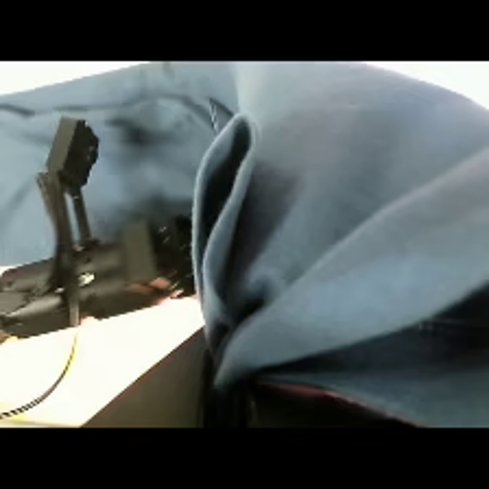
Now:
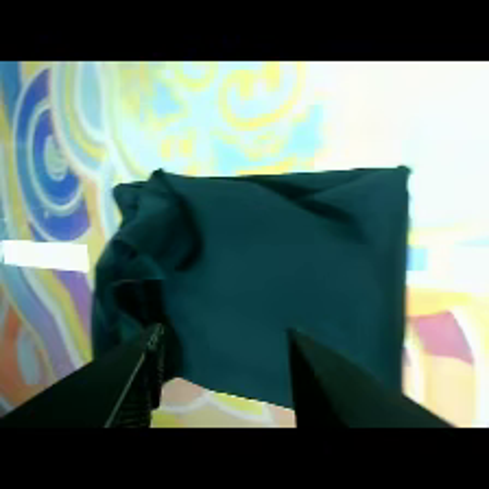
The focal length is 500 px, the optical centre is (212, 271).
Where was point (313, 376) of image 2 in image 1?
on the gripper
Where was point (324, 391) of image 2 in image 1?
on the gripper
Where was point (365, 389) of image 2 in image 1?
on the gripper
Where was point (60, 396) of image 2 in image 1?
on the gripper
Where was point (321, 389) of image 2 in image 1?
on the gripper
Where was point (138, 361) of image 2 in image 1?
on the gripper
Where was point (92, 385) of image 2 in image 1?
on the gripper
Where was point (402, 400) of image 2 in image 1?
on the gripper
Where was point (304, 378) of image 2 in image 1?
on the gripper
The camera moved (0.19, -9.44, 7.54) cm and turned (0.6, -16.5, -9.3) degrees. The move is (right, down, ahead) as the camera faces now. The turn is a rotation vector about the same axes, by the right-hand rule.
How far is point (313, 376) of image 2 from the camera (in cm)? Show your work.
In image 1: it moves with the camera, so can't triangulate
Estimated depth: about 13.3 cm
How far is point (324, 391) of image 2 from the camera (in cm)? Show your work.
In image 1: it moves with the camera, so can't triangulate
Estimated depth: about 12.3 cm
